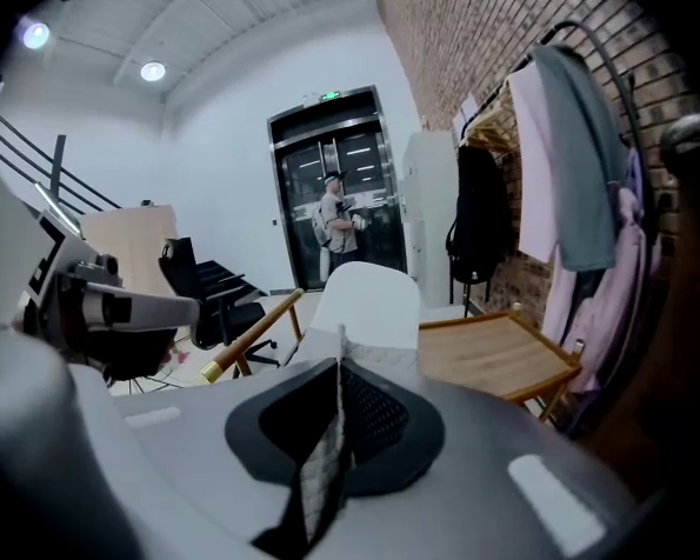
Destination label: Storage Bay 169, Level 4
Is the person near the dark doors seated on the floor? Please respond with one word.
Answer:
No
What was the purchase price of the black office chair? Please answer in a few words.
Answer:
The photo cannot show that.
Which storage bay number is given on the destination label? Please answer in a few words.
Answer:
Storage Bay 169
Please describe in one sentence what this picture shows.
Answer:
A wide-angle view of an indoor room shows a person with a backpack standing near dark double doors, with chairs, a wooden-topped table, and clothes hanging on a rack beside a brick wall.
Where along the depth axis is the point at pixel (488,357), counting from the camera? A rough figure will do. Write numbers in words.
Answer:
thirty-two centimetres
